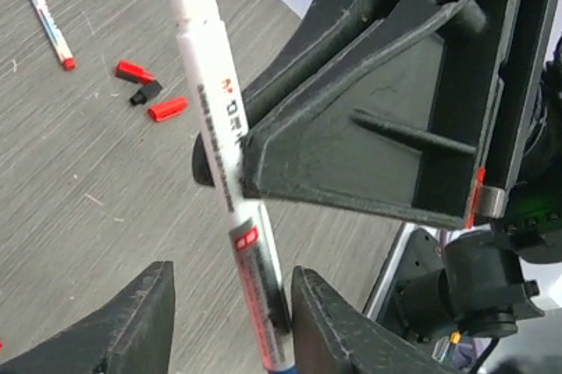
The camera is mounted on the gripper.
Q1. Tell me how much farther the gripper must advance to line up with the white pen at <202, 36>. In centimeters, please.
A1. Roughly 1.3 centimeters.

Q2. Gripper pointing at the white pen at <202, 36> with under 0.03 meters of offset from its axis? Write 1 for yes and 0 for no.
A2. 0

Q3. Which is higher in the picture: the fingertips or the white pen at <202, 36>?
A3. The white pen at <202, 36>.

